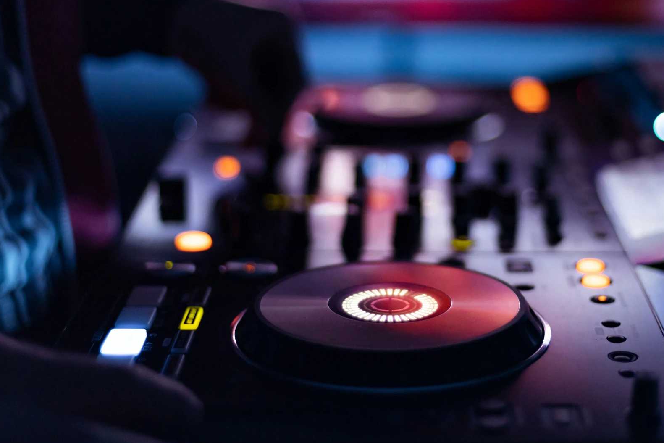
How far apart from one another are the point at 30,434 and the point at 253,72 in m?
0.79

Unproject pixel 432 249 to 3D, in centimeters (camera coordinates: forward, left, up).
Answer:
(84, -10, -3)

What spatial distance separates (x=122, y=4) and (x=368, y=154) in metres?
0.41

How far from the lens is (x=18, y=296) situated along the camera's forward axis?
31.8 inches

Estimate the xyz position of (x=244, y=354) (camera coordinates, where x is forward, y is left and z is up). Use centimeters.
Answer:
(61, 6, -9)

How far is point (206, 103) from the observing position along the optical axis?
1439 millimetres

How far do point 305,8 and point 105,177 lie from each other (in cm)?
118

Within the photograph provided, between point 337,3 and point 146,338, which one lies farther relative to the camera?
point 337,3

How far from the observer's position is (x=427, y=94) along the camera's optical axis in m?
1.49

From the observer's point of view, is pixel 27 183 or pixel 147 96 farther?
pixel 147 96

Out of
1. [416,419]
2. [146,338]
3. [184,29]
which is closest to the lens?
[416,419]

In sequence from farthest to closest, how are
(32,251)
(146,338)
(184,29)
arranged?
(184,29)
(32,251)
(146,338)

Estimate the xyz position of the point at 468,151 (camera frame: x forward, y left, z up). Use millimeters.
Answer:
(1187, -194, 99)

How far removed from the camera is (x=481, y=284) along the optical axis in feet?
2.24

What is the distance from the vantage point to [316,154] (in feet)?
3.79

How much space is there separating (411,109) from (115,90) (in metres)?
1.18

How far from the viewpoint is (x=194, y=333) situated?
655 millimetres

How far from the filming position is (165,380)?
0.51 meters

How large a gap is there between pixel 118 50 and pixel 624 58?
98 cm

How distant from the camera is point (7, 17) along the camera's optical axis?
925mm

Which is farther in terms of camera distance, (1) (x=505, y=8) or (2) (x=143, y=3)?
(1) (x=505, y=8)

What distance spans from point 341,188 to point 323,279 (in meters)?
0.35

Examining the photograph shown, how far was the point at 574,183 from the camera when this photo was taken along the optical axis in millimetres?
1034
